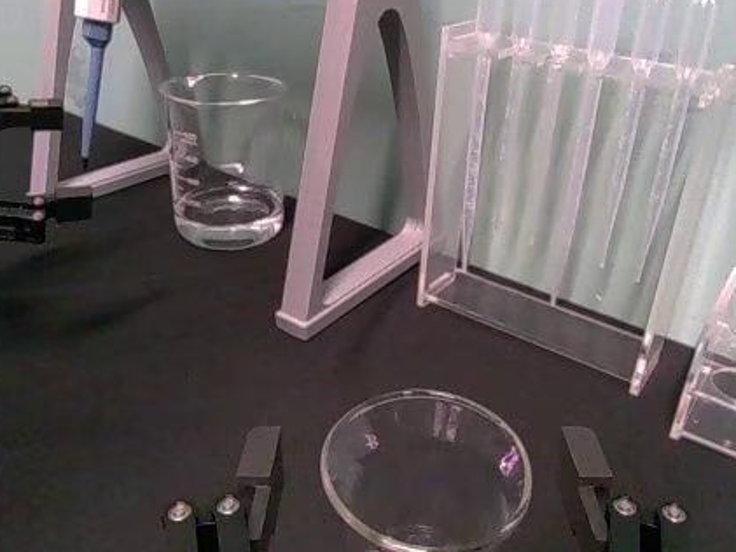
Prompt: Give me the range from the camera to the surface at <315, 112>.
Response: Approximately 40.3 centimeters.

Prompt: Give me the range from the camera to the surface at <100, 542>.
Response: Approximately 30.7 centimeters.

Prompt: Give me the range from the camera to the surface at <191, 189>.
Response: Approximately 52.1 centimeters.

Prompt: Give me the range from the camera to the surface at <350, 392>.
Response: Approximately 39.9 centimeters.

